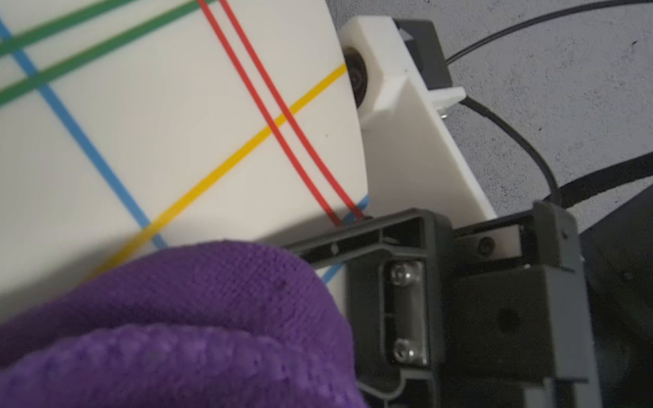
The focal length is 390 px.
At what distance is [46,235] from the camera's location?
6.1 cm

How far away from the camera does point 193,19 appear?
91mm

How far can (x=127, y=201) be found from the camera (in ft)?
0.236

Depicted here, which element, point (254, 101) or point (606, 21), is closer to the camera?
point (254, 101)

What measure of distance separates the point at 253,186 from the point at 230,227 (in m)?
0.012

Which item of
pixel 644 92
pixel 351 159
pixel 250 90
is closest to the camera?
pixel 250 90

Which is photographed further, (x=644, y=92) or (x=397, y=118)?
(x=644, y=92)

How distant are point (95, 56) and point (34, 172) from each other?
2.6 cm

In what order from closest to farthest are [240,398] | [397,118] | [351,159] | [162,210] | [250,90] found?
[240,398], [162,210], [250,90], [351,159], [397,118]

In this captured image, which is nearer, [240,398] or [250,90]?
[240,398]

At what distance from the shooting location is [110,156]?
0.071 metres

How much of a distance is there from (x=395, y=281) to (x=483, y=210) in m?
0.046

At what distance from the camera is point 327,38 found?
124 mm

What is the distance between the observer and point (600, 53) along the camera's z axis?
1.848 ft

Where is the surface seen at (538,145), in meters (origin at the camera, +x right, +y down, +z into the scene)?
(0.289, -0.074, 0.619)

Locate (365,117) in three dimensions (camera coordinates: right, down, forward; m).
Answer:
(0.012, -0.028, 0.146)

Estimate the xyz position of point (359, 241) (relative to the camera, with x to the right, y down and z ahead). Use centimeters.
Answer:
(0.8, 1.0, 11.2)

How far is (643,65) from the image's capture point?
1.794 ft

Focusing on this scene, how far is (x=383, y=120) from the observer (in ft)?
0.489

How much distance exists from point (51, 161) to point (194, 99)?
0.113ft

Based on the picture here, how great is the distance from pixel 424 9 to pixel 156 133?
65.4cm

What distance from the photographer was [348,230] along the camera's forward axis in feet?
0.354
